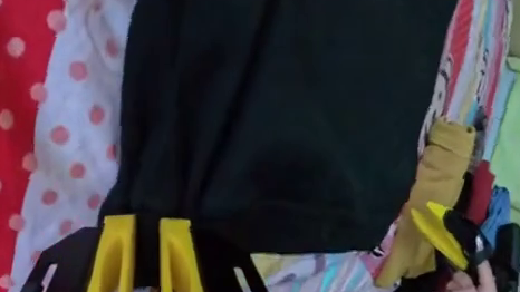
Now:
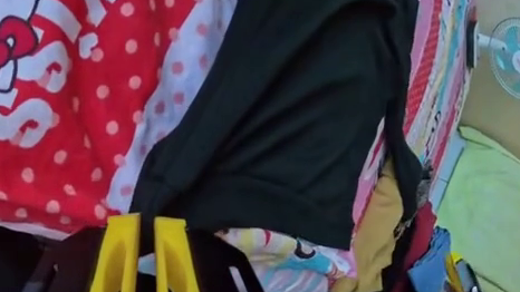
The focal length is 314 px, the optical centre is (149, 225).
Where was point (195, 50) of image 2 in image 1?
[78, 104]
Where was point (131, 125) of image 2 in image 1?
[7, 238]
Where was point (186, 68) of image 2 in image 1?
[73, 132]
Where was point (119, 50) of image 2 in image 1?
out of view
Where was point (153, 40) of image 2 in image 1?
out of view
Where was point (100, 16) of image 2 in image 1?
out of view
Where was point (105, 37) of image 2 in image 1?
out of view
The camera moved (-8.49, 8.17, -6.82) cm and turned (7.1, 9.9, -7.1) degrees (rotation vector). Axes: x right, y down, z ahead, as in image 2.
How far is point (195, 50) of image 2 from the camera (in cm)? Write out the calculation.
In image 1: (78, 104)
Lens distortion: too large to triangulate
Estimated depth ≈ 20.9 cm
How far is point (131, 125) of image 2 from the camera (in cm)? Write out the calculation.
In image 1: (7, 238)
Lens distortion: too large to triangulate
Estimated depth ≈ 20.1 cm
